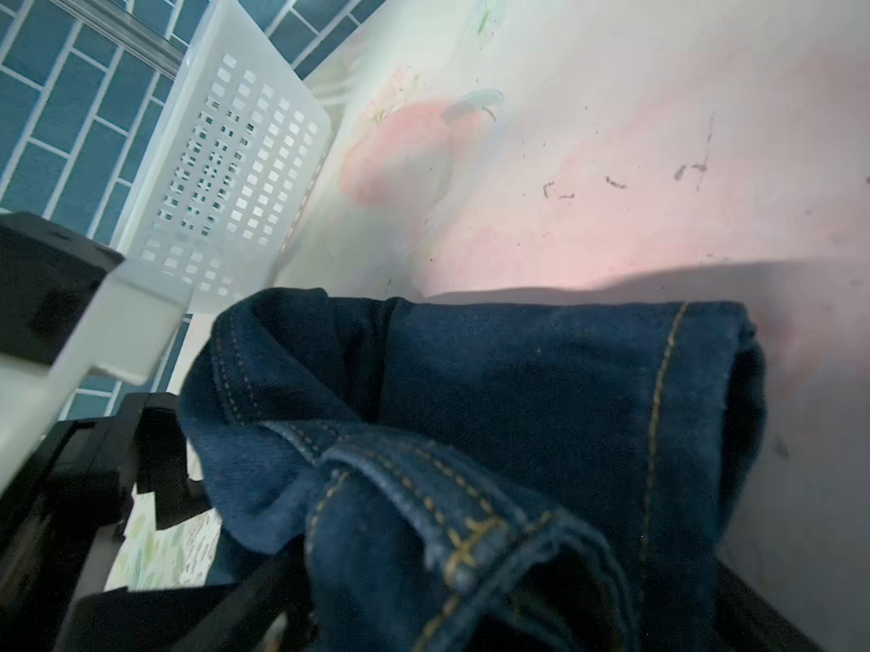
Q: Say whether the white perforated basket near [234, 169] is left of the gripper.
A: yes
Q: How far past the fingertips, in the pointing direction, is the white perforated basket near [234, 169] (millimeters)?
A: roughly 267 millimeters
